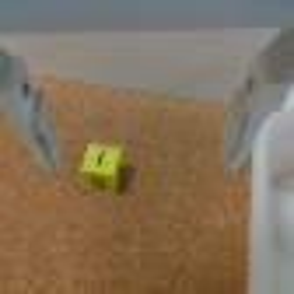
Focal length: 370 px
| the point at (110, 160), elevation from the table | 3.6 cm. |
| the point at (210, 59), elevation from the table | 3.8 cm. |
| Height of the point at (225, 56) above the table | 4.1 cm. |
